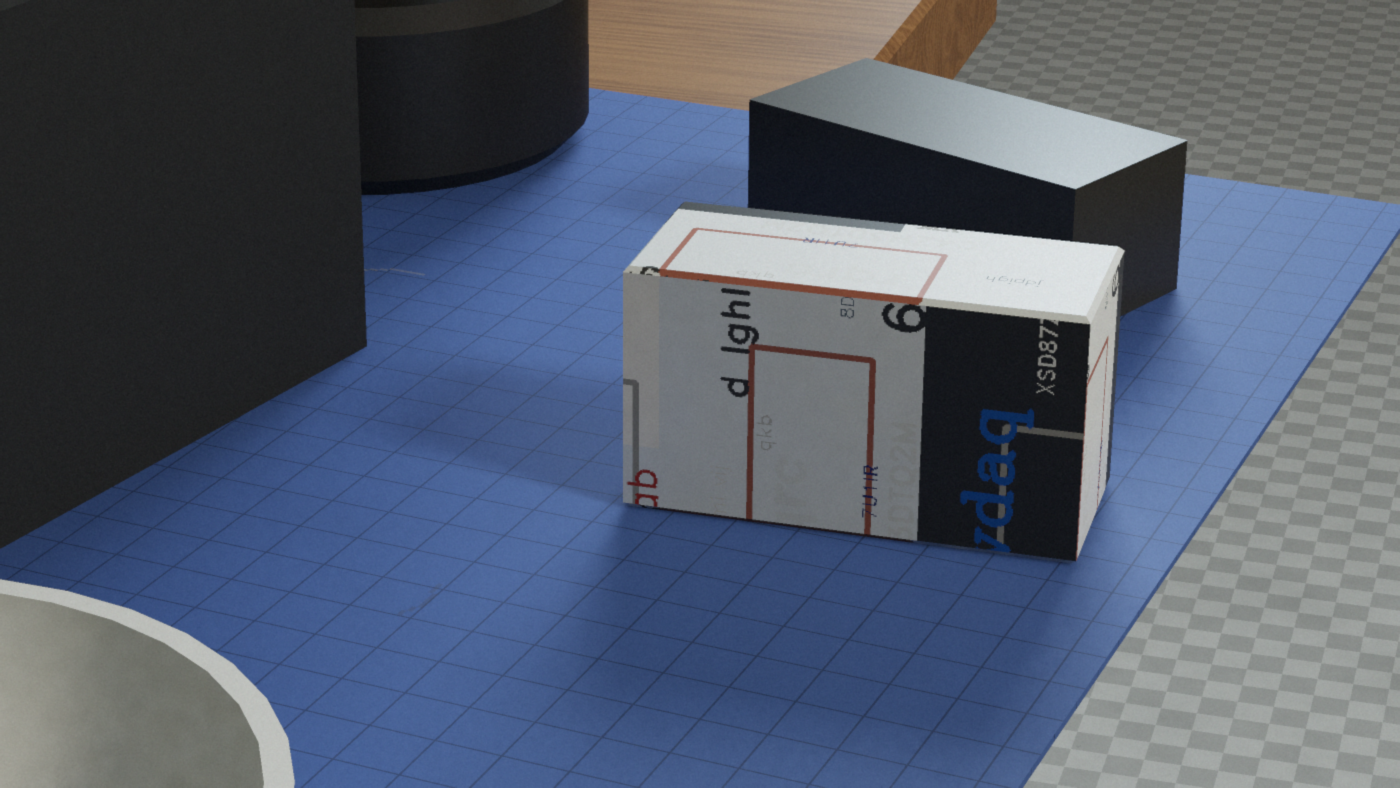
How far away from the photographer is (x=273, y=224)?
0.480 metres

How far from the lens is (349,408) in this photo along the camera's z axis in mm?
486

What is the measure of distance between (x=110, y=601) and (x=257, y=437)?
0.056 m

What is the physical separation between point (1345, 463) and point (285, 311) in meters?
1.866

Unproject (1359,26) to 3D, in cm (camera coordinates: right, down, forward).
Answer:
(68.1, -37.9, 327.6)

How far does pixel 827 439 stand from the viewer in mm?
441

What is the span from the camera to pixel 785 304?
1.426 ft

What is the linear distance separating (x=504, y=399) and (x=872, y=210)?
0.079m

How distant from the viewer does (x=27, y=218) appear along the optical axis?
43.1 centimetres

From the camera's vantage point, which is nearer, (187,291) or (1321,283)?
(187,291)

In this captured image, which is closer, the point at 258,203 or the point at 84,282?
the point at 84,282

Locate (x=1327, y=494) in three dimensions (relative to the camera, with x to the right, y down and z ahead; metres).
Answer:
(0.440, 0.071, 2.228)

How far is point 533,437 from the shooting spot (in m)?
0.476

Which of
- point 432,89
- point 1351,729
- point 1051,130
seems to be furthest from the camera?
point 1351,729

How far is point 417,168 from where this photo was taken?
57.0cm

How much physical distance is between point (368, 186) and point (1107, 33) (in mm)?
2738

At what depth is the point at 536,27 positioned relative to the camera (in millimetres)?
574
